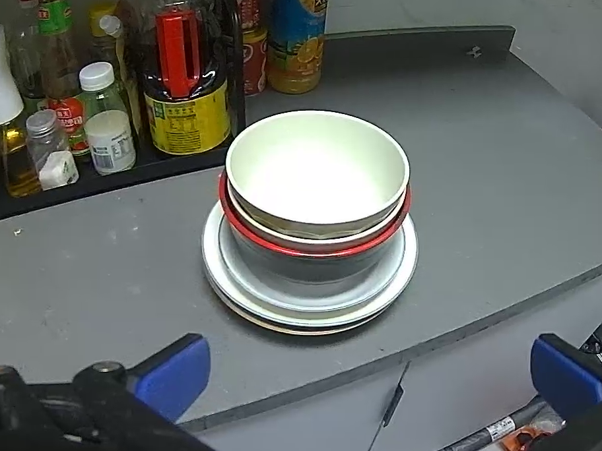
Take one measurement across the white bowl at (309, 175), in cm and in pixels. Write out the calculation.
True span ~ 14.8 cm
Edge pixels: (227, 175), (408, 175)
Span in the image = 408 - 227 = 181 px
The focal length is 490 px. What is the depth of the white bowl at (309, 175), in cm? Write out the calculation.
Depth = focal length * true span / span in the image = 490 * 14.8 / 181 = 40.1 cm
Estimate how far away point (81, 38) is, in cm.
44.8
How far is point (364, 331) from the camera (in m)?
0.443
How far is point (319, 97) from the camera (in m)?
0.691
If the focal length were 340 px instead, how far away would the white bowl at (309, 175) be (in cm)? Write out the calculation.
Depth = focal length * true span / span in the image = 340 * 14.8 / 181 = 27.8 cm
